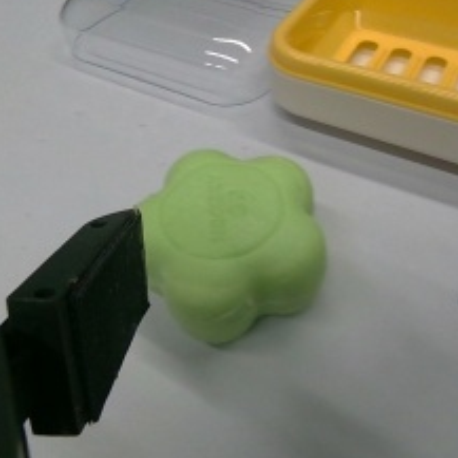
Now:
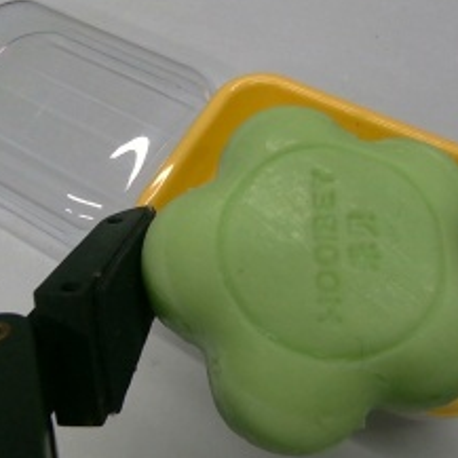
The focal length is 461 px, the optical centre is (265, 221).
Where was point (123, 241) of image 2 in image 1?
on the gripper
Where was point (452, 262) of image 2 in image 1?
moved
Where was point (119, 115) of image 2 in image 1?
[232, 27]
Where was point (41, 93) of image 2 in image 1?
[167, 18]
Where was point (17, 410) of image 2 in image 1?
on the gripper
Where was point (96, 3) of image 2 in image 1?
out of view
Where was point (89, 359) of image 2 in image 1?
on the gripper
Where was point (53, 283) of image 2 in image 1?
on the gripper
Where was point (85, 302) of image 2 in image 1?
on the gripper
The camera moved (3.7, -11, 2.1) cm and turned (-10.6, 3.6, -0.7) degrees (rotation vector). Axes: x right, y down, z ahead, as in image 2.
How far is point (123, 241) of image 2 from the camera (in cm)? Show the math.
Same point in image 1: it moves with the camera, so can't triangulate
Estimated depth ≈ 8.0 cm
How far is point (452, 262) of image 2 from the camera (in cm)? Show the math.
Same point in image 1: it moved, so can't triangulate
Estimated depth ≈ 7.5 cm
